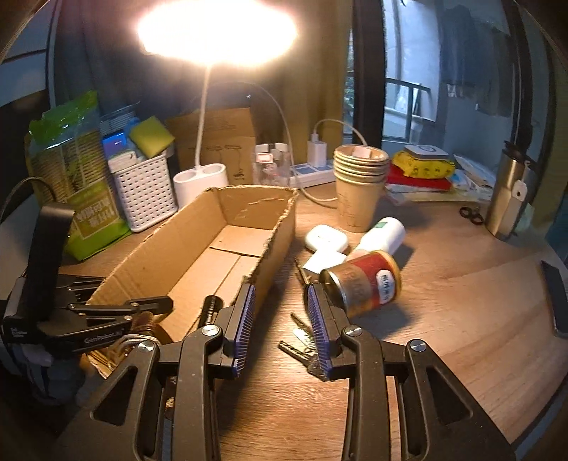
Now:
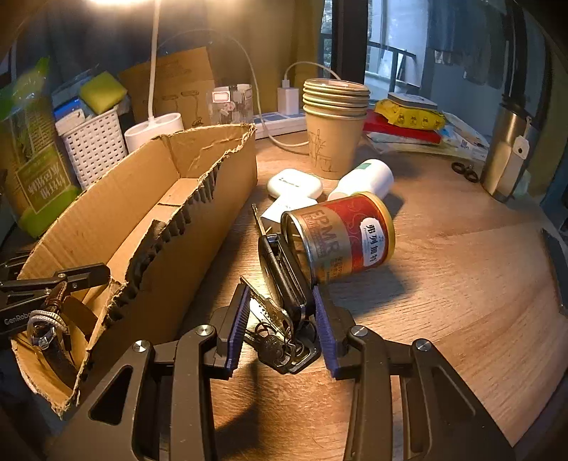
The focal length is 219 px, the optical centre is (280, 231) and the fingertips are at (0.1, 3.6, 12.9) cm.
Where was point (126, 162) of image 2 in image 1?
[184, 211]
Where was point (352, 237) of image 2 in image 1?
[372, 284]
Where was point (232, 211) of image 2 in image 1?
[278, 261]
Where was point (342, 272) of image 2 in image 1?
[366, 309]
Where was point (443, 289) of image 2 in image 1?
[440, 321]
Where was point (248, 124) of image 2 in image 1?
[291, 188]
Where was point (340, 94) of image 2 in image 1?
[364, 165]
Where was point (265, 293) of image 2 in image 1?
[309, 324]
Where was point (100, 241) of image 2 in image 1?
[162, 276]
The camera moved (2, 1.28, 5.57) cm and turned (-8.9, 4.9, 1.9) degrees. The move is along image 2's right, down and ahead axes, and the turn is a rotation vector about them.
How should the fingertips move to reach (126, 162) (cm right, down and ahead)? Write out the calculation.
In image 1: (184, 211)
Lens distortion: too large to triangulate
Depth ≈ 17.7 cm
Right of the camera ≈ -15.9 cm
Down from the camera ≈ -7.2 cm
Offset = (right, down, depth) − fingertips = (-15.9, -7.2, 17.7) − (0.1, 3.6, 12.9) = (-16.0, -10.8, 4.8) cm
Between the fingers? no
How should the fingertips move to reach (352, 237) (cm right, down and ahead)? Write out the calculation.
In image 1: (372, 284)
Lens distortion: too large to triangulate
Depth ≈ 11.9 cm
Right of the camera ≈ 4.1 cm
Down from the camera ≈ 0.3 cm
Offset = (right, down, depth) − fingertips = (4.1, 0.3, 11.9) − (0.1, 3.6, 12.9) = (4.0, -3.3, -1.0) cm
Between the fingers? no
